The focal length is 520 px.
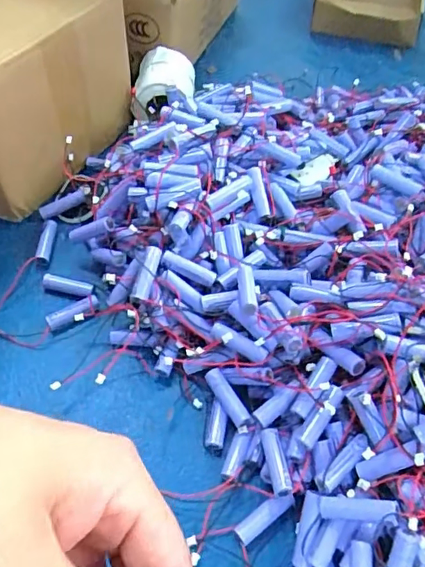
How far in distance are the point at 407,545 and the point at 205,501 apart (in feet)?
0.448

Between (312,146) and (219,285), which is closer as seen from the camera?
(219,285)

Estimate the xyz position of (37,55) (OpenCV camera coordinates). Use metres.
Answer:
(-0.162, -0.212, 0.481)

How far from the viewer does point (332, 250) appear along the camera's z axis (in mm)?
454

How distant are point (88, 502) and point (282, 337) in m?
0.261

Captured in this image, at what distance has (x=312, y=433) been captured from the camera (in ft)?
1.228

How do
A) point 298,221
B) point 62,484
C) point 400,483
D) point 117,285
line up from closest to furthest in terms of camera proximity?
1. point 62,484
2. point 400,483
3. point 117,285
4. point 298,221

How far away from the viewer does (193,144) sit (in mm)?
483

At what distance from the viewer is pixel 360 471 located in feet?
1.171

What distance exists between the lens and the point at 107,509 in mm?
152

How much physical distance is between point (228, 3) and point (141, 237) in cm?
48.3

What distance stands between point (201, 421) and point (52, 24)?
1.268 feet

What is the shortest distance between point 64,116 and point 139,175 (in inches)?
5.39

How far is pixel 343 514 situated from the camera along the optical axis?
1.130ft

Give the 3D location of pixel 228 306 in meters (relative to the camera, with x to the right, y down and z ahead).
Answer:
(0.013, 0.019, 0.422)

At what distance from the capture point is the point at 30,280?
0.506 metres

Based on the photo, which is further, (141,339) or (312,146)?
(312,146)

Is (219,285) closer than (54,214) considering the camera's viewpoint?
Yes

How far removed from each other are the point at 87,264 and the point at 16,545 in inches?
16.39

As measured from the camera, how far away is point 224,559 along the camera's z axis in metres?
0.368

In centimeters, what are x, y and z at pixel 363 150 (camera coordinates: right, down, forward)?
(17.1, -15.1, 58.7)

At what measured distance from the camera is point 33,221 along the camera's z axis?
1.795ft

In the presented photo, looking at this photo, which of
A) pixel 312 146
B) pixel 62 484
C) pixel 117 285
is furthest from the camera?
pixel 312 146
